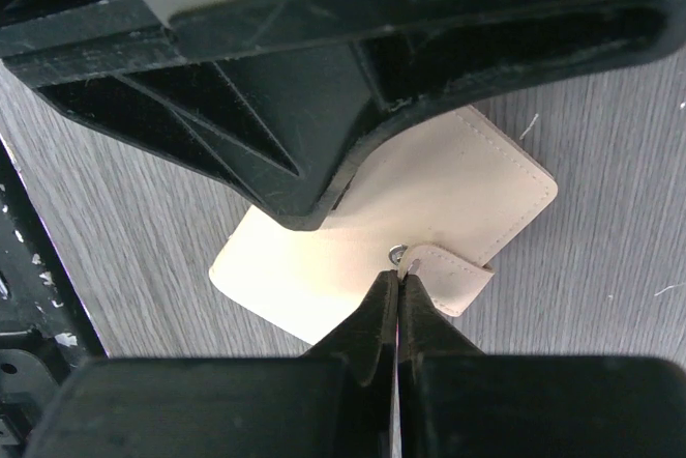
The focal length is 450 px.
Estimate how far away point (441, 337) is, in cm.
8.9
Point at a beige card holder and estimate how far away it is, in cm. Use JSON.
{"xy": [448, 191], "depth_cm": 14.3}
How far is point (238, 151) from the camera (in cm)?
10.6
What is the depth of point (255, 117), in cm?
9.2
